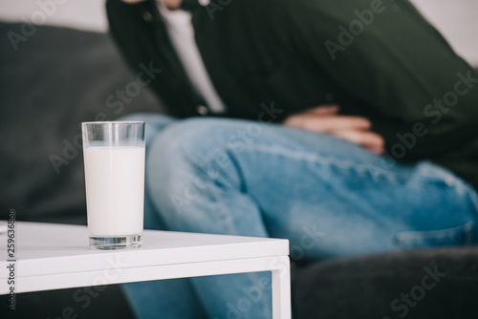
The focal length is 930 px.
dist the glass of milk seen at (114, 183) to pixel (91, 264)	0.1 m
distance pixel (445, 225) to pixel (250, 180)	0.3 m
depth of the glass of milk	1.0 m
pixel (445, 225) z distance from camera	1.4 m
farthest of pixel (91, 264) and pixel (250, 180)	Pixel (250, 180)
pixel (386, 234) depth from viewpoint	1.4 m
